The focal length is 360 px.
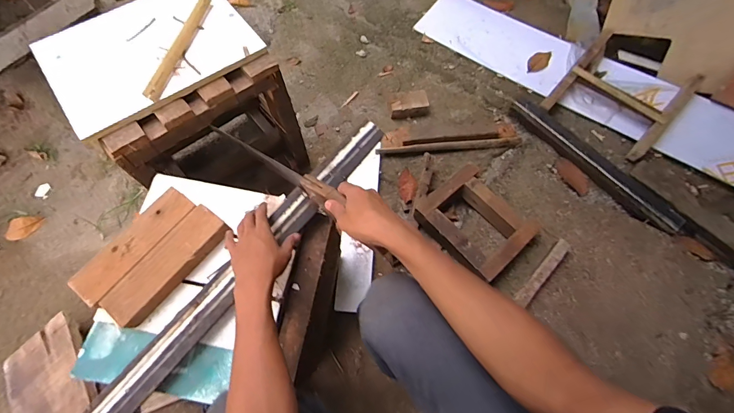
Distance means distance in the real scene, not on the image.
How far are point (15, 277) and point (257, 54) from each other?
89.6 centimetres

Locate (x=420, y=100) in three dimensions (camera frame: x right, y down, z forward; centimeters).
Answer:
(16.5, -32.6, 109.2)

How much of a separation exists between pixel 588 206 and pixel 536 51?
566 millimetres

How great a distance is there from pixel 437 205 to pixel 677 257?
612 millimetres

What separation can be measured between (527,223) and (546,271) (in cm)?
12.5

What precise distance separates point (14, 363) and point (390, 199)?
97.0 cm

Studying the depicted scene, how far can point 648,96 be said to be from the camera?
3.591 ft

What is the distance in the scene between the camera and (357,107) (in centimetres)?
113.9

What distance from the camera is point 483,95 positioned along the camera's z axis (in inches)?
45.47

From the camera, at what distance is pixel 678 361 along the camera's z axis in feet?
2.682

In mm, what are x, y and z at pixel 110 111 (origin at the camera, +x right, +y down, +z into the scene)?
(-446, -166, 621)

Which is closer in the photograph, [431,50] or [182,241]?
[182,241]

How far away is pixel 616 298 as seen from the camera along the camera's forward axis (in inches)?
34.40

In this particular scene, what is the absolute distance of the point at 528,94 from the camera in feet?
3.754

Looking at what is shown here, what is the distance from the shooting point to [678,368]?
0.811m

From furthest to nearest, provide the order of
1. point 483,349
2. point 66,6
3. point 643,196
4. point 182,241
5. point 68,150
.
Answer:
point 66,6 → point 68,150 → point 643,196 → point 182,241 → point 483,349

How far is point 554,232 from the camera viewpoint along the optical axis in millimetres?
936

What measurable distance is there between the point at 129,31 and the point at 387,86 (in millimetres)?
721

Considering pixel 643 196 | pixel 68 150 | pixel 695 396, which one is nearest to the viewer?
pixel 695 396

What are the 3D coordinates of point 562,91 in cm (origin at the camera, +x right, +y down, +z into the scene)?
(60.4, -35.4, 110.0)

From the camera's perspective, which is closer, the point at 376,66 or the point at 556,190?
the point at 556,190

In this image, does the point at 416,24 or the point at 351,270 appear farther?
the point at 416,24

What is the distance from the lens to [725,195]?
3.142ft
